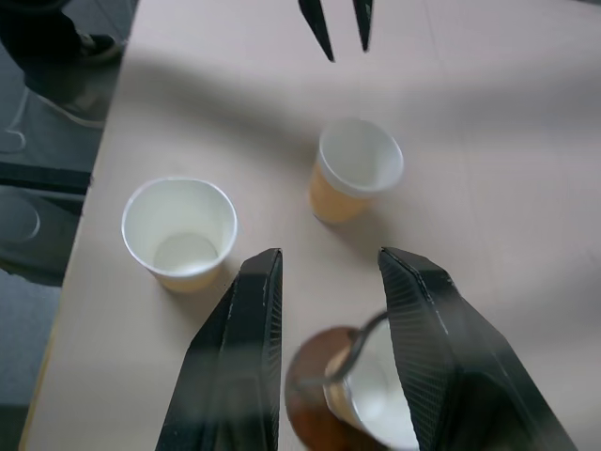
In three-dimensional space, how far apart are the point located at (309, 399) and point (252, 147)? That's roughly 0.241 metres.
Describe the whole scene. A pale tabletop holds three cups with white insides, and the third sits on or in a round brown object with a dark curved piece across it. Black gripper fingers reach in from the bottom, and two more dark tips show at the top. Past the table's left edge, a shoe and a grey object can be seen near the floor.
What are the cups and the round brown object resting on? A pale tabletop
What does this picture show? It shows a robot gripper's view of cups and a round brown object on a pale table.
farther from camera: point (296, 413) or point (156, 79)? That would be point (156, 79).
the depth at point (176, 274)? I'd estimate 0.241 metres.
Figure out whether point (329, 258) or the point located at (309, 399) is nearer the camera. The point located at (309, 399) is nearer.
